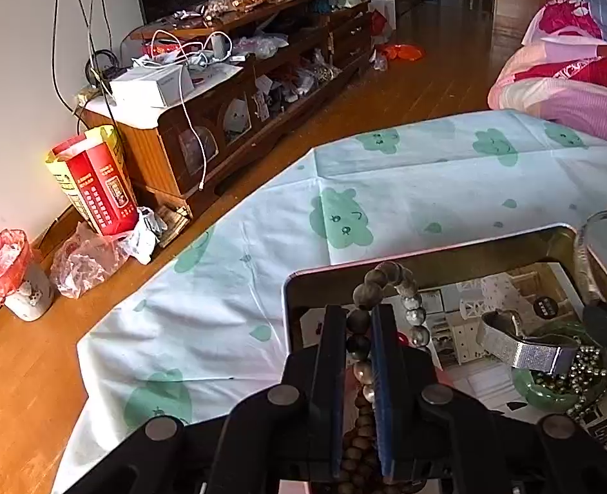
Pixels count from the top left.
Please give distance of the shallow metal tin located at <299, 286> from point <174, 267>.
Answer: 118 mm
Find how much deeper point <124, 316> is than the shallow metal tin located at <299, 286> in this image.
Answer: 42 mm
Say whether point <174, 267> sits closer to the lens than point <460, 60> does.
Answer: yes
